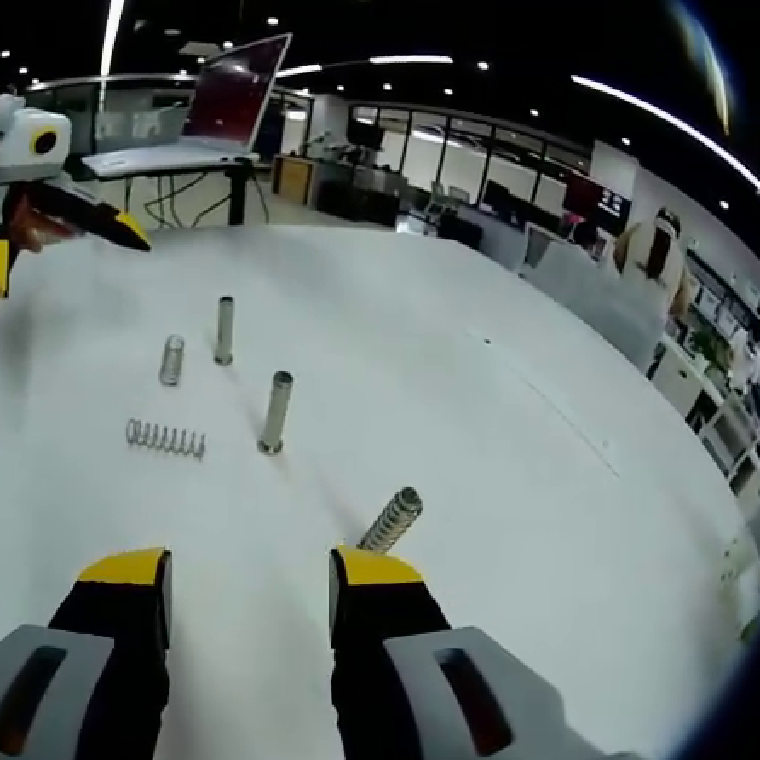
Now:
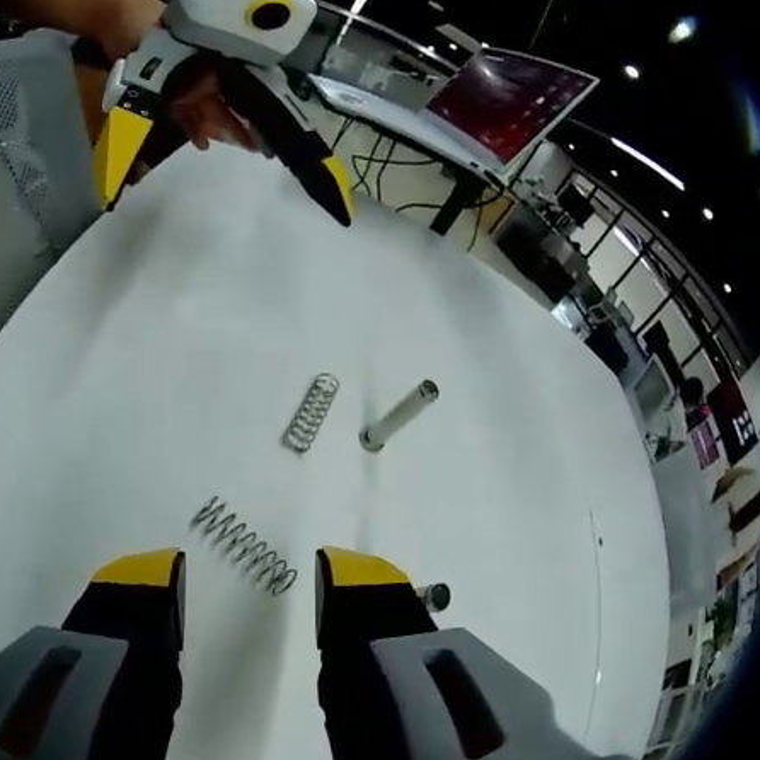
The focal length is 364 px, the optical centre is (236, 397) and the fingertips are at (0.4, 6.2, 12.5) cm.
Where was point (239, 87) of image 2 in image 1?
[44, 197]
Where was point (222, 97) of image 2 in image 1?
[36, 210]
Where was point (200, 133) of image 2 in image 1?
[31, 241]
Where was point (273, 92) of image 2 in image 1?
[66, 191]
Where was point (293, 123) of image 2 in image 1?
[87, 204]
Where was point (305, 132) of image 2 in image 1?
[96, 206]
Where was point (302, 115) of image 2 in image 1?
[90, 195]
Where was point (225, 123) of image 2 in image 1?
[45, 226]
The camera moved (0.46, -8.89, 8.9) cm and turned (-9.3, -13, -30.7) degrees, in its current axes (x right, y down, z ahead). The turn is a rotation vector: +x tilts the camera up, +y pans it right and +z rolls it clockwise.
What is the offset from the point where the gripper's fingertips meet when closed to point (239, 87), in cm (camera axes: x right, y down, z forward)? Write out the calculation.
Same point in image 1: (44, 197)
Lens distortion: too large to triangulate
Depth ≈ 16.9 cm
Right of the camera ≈ 0.2 cm
Down from the camera ≈ -19.8 cm
Offset = (right, down, depth) - fingertips = (0.2, -19.8, 16.9) - (0.4, 6.2, 12.5) = (-0.2, -26.0, 4.4) cm
Between the fingers? no
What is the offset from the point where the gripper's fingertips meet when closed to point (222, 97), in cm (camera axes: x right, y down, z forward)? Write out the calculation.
Same point in image 1: (36, 210)
Lens distortion: too large to triangulate
Depth ≈ 18.1 cm
Right of the camera ≈ -0.9 cm
Down from the camera ≈ -20.0 cm
Offset = (right, down, depth) - fingertips = (-0.9, -20.0, 18.1) - (0.4, 6.2, 12.5) = (-1.3, -26.2, 5.6) cm
Between the fingers? no
